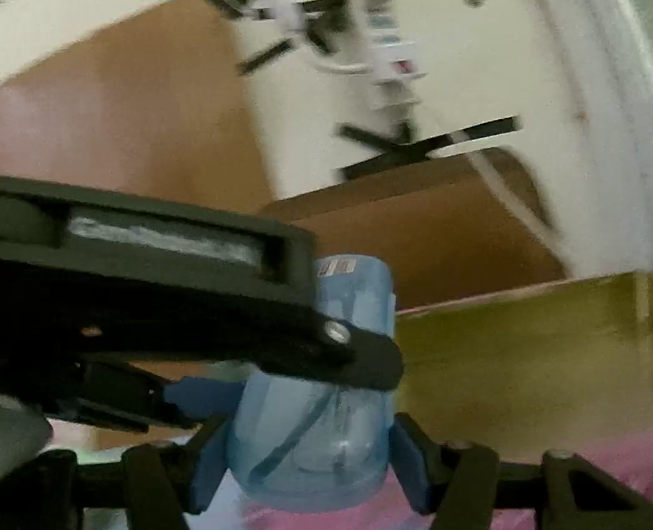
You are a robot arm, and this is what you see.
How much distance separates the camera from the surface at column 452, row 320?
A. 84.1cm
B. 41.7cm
B
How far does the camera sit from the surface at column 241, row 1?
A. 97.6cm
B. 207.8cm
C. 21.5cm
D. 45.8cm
D
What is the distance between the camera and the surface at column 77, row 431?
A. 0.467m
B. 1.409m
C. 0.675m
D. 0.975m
A
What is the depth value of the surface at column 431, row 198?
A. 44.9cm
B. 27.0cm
A
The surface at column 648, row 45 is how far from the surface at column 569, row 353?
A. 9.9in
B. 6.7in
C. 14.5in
C
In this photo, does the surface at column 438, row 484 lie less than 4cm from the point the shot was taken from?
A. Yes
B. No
B
